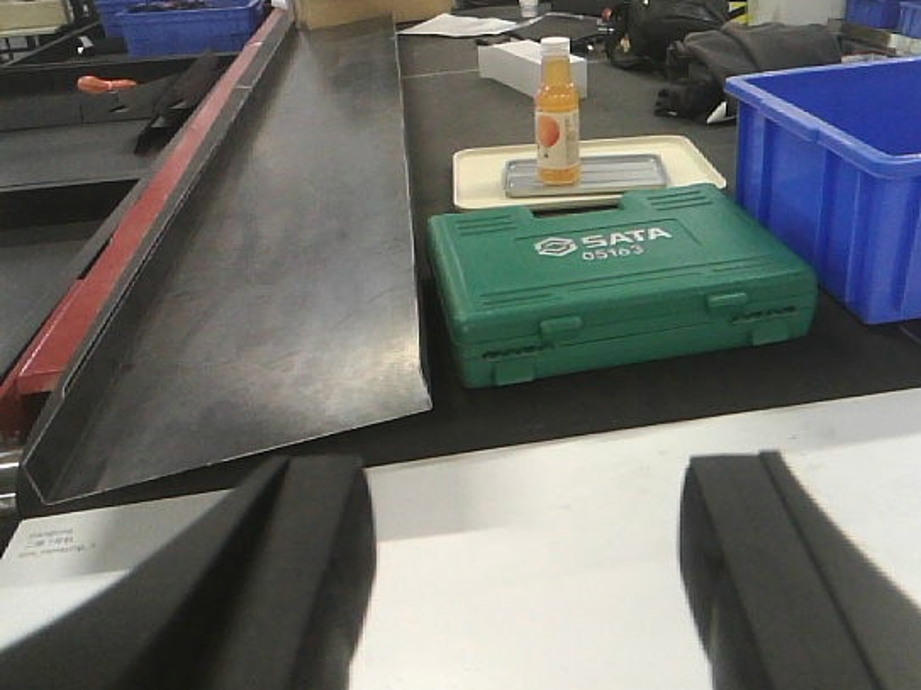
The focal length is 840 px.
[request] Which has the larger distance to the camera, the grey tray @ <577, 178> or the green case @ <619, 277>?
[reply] The grey tray is more distant.
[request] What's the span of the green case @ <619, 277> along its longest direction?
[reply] Best guess, 33.0 centimeters.
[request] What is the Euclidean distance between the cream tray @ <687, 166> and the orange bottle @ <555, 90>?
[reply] I'd say 23.3 centimeters.
